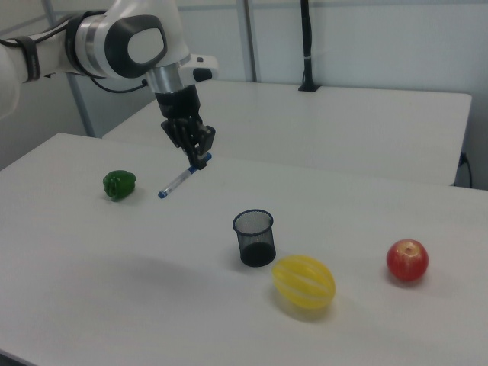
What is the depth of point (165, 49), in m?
0.75
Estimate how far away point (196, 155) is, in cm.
90.9
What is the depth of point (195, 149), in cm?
89.4
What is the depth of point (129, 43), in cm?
68.6
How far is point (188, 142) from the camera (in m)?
0.89
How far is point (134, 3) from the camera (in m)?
0.71
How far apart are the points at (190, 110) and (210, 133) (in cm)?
5.5
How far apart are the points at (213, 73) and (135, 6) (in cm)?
16.9
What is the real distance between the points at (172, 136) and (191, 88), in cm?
12.8
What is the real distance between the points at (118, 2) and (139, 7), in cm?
3.4
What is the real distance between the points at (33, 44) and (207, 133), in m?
0.32
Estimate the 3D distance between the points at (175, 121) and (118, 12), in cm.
24.0
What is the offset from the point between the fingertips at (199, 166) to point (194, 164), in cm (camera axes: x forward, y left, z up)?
0.1, 0.9, 0.5
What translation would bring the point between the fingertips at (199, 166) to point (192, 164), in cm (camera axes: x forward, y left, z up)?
-0.4, 1.4, 0.4
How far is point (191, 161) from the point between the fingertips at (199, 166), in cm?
2.0
